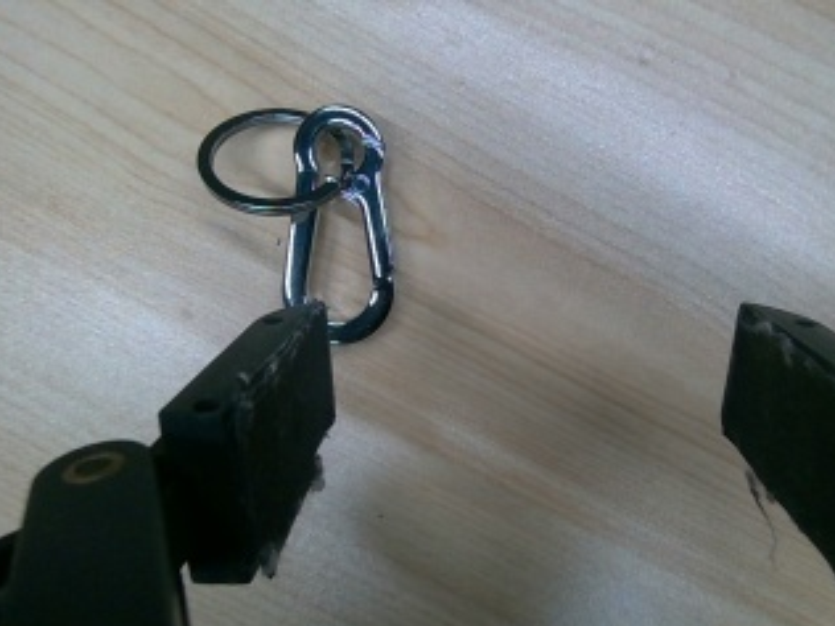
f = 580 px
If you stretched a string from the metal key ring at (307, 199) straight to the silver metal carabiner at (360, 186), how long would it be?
0.4 inches.

